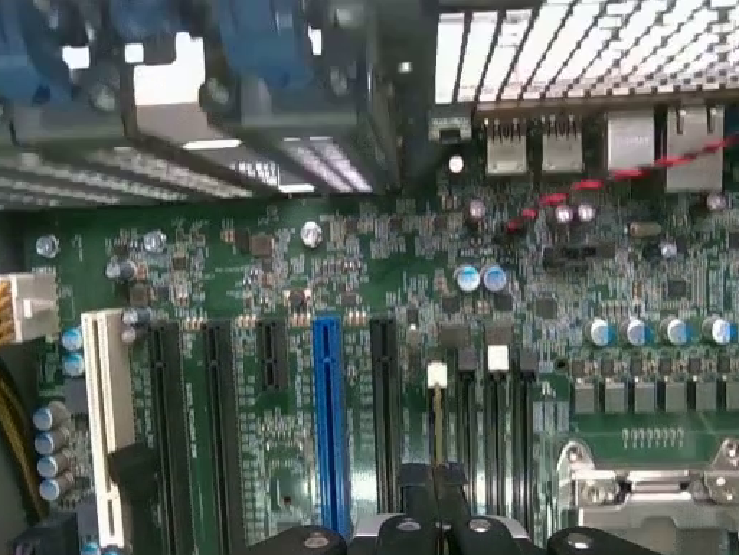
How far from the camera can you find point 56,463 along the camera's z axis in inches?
8.43

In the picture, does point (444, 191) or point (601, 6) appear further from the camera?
point (444, 191)

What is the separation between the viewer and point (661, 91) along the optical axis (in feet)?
0.517

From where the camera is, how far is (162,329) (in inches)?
8.11

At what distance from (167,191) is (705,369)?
0.632 feet

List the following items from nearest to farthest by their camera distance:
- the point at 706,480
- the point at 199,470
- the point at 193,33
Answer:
the point at 193,33
the point at 706,480
the point at 199,470

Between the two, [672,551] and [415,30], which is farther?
[672,551]

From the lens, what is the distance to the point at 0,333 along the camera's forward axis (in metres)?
0.192

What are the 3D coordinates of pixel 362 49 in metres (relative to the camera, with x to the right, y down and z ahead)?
(-0.001, -0.038, 0.097)

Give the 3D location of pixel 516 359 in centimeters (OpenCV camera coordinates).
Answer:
(5.3, 2.9, 20.0)

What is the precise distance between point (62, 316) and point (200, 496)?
0.087 meters

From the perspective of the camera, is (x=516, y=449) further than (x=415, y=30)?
Yes

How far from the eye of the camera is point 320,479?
204mm

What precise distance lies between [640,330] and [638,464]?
0.167ft

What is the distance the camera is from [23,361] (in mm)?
215

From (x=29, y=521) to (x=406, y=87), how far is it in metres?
0.215

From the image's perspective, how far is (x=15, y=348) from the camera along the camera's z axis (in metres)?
0.211

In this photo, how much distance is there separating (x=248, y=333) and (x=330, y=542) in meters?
0.125

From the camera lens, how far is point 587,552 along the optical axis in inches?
3.62

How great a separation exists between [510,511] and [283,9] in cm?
18.2

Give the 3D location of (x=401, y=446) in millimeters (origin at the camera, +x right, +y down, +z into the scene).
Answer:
(12, 62, 206)

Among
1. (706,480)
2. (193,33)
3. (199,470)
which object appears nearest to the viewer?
(193,33)

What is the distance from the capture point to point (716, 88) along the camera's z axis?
6.19 inches
